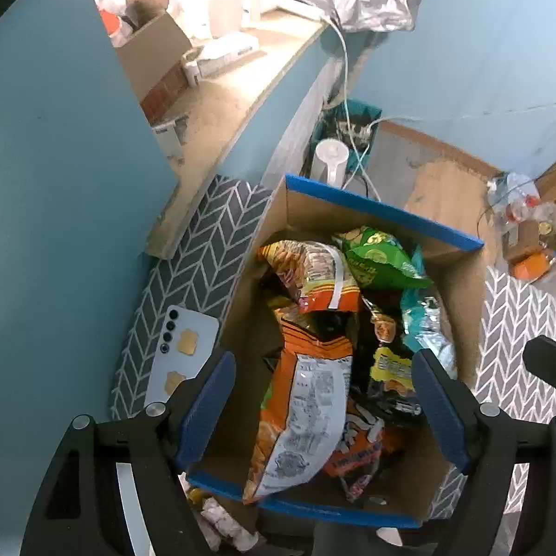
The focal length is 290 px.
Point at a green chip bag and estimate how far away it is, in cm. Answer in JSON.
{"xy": [381, 261], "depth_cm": 25.0}
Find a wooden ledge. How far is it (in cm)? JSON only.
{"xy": [226, 103], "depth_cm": 38.3}
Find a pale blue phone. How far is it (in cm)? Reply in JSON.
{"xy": [182, 353], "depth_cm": 30.6}
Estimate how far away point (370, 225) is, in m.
0.304
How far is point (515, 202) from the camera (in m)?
1.014
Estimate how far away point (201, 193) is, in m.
0.351
